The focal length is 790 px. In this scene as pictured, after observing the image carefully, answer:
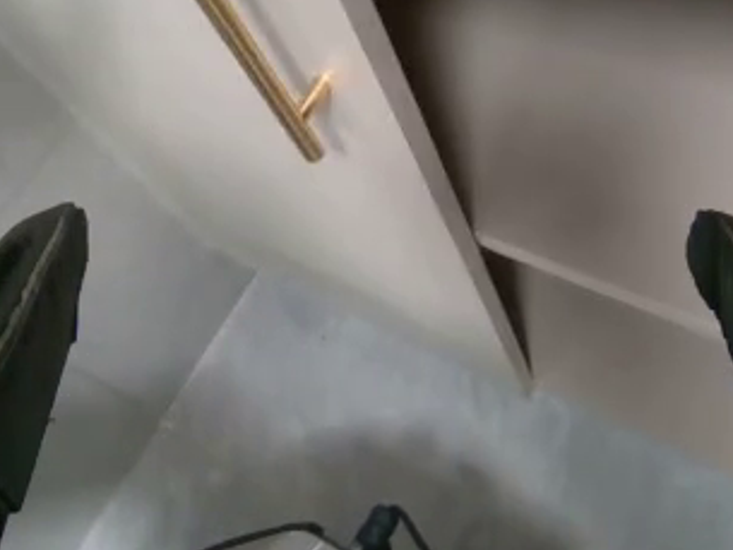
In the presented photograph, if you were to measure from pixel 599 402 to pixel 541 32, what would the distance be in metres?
0.321

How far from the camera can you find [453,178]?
52.9cm

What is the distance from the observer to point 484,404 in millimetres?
879

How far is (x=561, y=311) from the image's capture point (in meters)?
0.727

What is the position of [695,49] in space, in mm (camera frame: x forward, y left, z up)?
(510, -211, 145)

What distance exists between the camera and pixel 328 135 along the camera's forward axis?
1.441ft

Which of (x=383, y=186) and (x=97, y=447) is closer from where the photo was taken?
(x=383, y=186)

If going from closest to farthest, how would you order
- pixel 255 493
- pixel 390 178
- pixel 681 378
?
pixel 390 178
pixel 681 378
pixel 255 493

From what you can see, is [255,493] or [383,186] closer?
[383,186]

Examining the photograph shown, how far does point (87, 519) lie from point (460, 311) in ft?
2.043

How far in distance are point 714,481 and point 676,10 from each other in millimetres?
460

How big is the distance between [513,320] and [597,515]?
0.222 metres

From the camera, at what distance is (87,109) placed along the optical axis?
70.2 cm

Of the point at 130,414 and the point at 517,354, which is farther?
the point at 130,414

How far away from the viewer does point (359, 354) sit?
955mm

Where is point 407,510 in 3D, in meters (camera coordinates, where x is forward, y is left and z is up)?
(0.865, -0.043, -0.254)

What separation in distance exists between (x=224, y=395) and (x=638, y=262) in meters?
0.650

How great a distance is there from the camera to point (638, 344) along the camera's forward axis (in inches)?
27.33

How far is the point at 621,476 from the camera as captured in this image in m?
0.799

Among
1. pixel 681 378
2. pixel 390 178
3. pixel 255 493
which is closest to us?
pixel 390 178

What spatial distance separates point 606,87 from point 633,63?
0.95 inches

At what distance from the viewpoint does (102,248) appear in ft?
2.738

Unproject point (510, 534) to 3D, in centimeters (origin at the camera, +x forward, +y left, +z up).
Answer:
(81.6, -14.6, -26.3)
